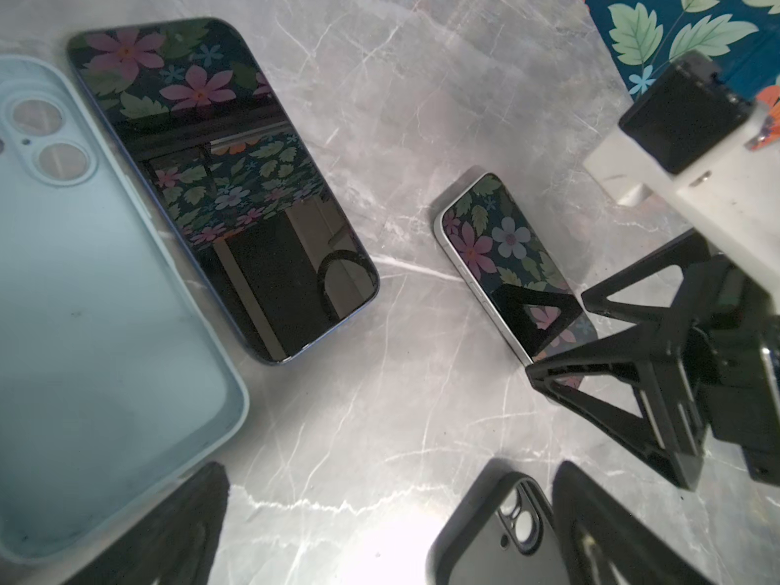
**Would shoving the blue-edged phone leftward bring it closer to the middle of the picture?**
No.

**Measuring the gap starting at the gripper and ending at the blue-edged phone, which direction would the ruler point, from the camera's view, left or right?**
Left.

